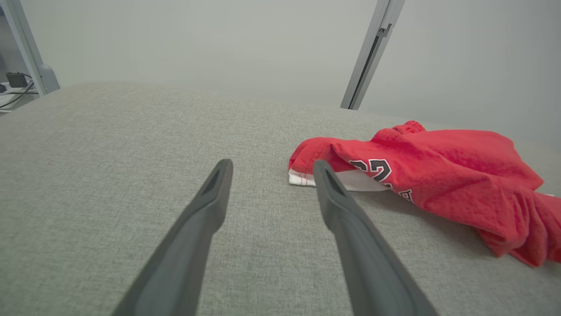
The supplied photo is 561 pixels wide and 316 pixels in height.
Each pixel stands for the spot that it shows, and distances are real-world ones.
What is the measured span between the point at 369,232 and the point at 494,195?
166 millimetres

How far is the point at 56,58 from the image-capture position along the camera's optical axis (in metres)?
0.663

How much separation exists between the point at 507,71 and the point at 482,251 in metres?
0.751

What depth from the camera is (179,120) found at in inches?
11.09

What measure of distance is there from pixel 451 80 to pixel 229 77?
0.691m

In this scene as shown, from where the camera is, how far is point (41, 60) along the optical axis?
670mm

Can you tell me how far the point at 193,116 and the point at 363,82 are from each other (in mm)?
568

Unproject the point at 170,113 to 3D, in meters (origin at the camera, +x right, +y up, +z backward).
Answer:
(-0.151, 0.051, -0.295)

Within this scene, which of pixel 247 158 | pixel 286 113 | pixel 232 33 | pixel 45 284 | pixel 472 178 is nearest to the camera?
pixel 45 284

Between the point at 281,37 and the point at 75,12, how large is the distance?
1.948 ft

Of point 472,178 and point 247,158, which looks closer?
point 472,178

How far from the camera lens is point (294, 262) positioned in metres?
0.155

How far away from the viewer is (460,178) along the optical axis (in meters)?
0.169

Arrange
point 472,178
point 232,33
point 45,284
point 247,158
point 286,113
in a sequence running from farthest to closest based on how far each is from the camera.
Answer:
point 232,33
point 286,113
point 247,158
point 472,178
point 45,284

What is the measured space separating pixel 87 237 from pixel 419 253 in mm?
253

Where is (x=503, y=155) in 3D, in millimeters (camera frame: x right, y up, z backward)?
(212, -5, -197)

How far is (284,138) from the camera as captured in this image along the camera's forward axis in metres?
0.281

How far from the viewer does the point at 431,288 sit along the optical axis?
0.507 ft

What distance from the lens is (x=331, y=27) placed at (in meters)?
0.588

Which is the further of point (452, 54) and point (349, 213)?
point (452, 54)

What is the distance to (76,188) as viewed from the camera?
0.176 metres

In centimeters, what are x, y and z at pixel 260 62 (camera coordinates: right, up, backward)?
(-5.9, 26.3, -64.6)

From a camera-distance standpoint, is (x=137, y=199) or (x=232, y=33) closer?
(x=137, y=199)
